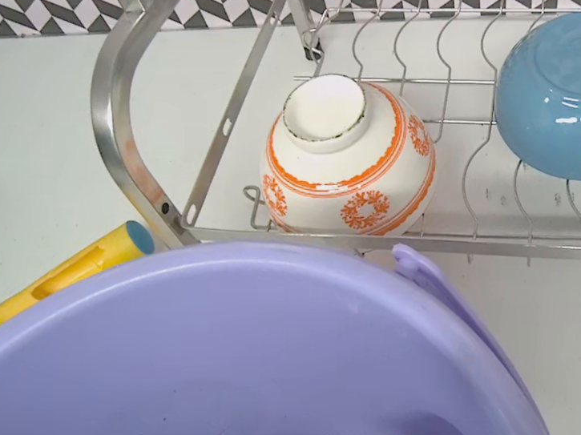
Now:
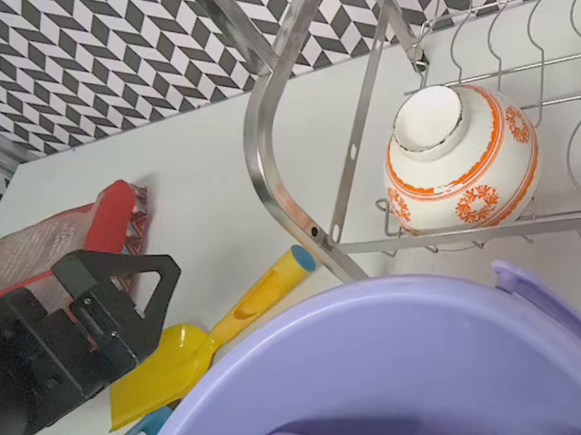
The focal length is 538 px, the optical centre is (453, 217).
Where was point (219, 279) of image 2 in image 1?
[9, 251]
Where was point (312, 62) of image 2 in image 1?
[183, 19]
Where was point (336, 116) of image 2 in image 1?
[210, 84]
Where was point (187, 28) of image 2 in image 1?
out of view
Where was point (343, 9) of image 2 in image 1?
out of view
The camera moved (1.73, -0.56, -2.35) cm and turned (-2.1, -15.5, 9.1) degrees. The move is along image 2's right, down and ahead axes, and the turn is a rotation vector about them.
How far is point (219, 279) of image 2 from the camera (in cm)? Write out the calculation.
In image 1: (9, 251)
Lens distortion: small
Without the rotation = (9, 251) rotated by (2.1, 15.5, -9.1) degrees = (221, 276)
Parallax in y = 276 − 279 = -3 px, too small to triangulate
Depth by eye ≈ 48.4 cm
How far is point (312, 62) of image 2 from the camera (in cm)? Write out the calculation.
In image 1: (183, 19)
Lens distortion: small, but non-square pixels can throw off triangulation
Depth by eye ≈ 59.3 cm
